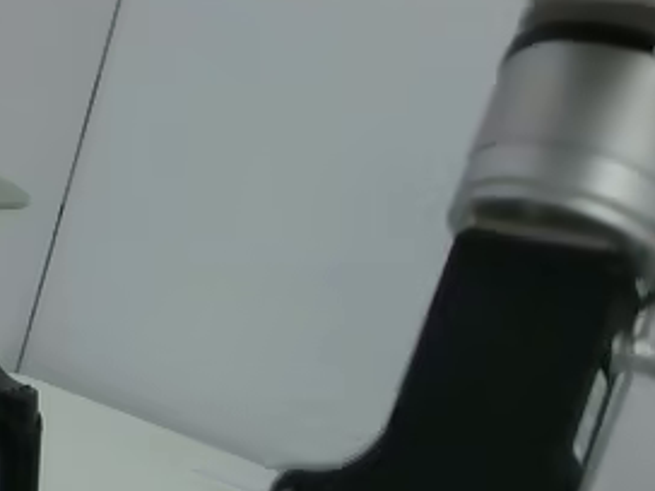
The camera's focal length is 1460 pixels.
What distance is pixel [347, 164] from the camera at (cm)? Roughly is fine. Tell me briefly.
92 cm from the camera.

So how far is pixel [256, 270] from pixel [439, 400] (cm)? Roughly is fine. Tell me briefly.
roughly 58 cm

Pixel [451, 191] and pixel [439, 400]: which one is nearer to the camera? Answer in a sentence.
Pixel [439, 400] is in front.

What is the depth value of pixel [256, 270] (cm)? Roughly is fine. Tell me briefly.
Maybe 93 cm.

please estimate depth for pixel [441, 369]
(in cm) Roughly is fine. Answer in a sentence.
Its depth is about 36 cm.

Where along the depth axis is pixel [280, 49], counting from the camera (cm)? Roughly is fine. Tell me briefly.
93 cm from the camera.

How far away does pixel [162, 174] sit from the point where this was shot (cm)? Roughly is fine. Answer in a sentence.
Pixel [162, 174] sits about 95 cm away.

